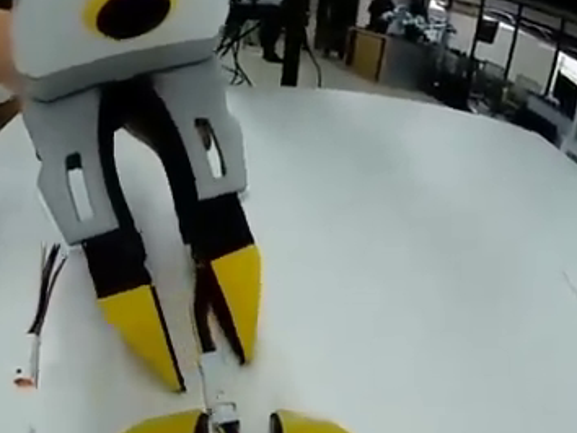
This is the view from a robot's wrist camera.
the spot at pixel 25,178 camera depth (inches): 9.6
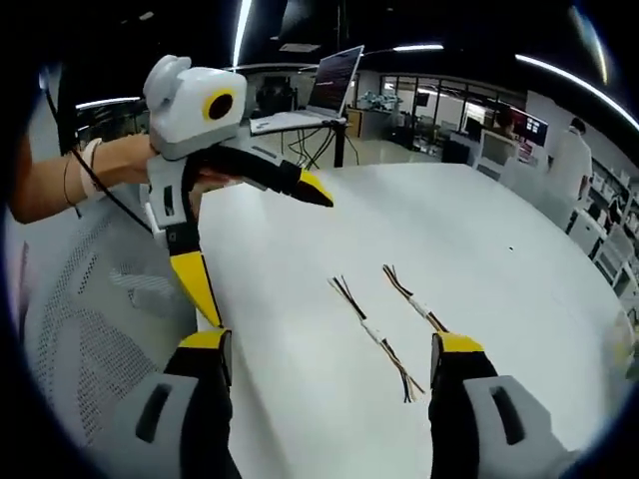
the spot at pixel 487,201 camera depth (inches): 20.9
